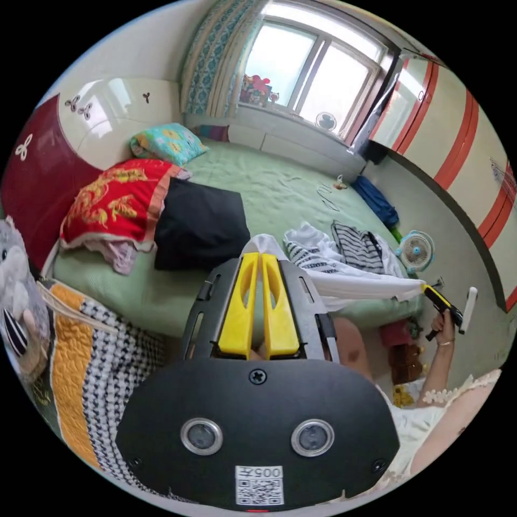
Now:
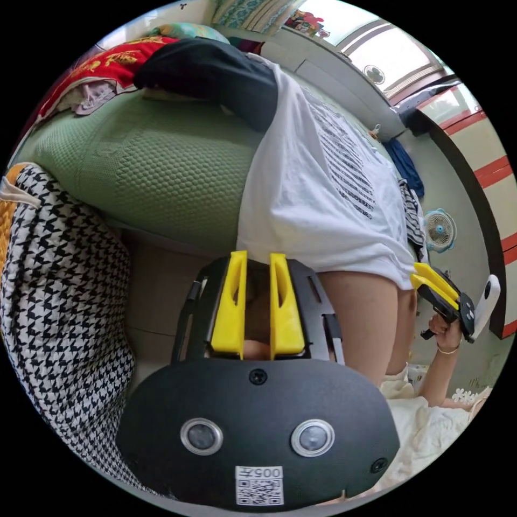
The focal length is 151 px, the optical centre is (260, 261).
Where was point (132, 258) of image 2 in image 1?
[166, 344]
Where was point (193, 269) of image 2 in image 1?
hidden
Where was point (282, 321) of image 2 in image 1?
moved
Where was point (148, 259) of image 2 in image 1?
[178, 343]
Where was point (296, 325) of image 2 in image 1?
moved
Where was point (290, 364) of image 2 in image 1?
on the gripper
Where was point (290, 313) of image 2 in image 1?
moved
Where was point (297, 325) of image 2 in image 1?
moved
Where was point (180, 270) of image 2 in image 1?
hidden
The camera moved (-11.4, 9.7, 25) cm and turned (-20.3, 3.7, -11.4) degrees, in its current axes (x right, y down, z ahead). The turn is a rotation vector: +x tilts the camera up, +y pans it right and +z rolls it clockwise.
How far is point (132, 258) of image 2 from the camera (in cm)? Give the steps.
In image 1: (166, 344)
Lens distortion: too large to triangulate
Estimated depth ≈ 45.6 cm
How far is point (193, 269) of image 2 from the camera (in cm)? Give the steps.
In image 1: hidden, so can't triangulate
Estimated depth ≈ 57.9 cm
